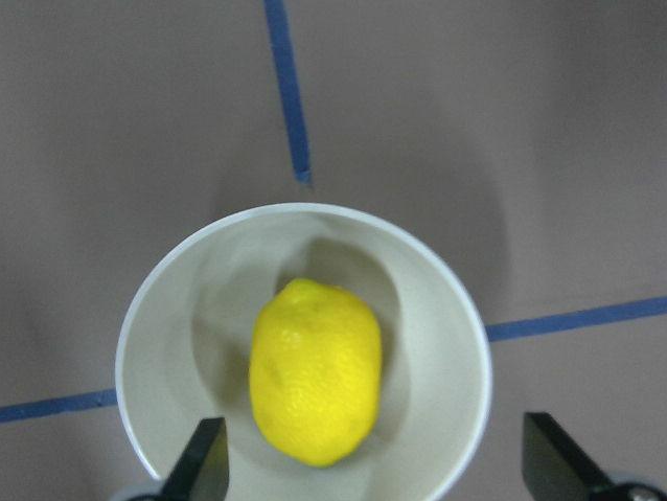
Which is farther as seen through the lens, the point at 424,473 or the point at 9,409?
the point at 9,409

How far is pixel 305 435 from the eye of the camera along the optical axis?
0.692 feet

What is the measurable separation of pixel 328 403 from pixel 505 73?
0.174m

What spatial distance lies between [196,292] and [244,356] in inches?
2.11

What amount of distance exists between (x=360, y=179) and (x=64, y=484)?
0.254m

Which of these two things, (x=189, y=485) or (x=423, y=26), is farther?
(x=423, y=26)

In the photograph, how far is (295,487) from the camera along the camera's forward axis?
0.780ft

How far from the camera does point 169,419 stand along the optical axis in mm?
219

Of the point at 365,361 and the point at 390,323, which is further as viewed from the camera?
the point at 390,323

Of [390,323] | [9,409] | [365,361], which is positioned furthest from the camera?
[9,409]

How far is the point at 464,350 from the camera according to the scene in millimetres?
205

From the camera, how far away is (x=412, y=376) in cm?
24.9

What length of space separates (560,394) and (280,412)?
0.522ft

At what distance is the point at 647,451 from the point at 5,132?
38.8cm

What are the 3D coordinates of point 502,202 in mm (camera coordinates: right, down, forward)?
(85, -24, 246)

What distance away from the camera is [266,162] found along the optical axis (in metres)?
0.247

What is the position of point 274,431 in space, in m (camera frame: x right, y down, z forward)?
(-0.026, 0.080, 0.216)

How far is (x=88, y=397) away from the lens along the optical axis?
27.9cm

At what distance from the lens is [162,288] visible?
0.638ft

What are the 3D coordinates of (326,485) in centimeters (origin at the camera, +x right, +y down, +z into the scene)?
(-0.3, 11.6, 24.0)

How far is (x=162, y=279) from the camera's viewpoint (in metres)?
0.190

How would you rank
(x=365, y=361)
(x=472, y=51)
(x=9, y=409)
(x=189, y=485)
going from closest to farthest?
1. (x=189, y=485)
2. (x=365, y=361)
3. (x=472, y=51)
4. (x=9, y=409)

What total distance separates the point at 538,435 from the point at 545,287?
0.447 ft
